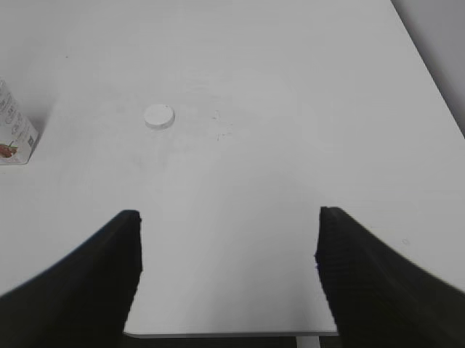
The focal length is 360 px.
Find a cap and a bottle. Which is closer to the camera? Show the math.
Cap: at (160, 117), depth: about 47.5 cm
Bottle: at (14, 134), depth: about 40.9 cm
Comparison: 40.9 < 47.5
Closer: bottle
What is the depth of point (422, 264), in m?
0.351
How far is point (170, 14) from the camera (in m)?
0.631
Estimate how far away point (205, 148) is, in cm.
44.6
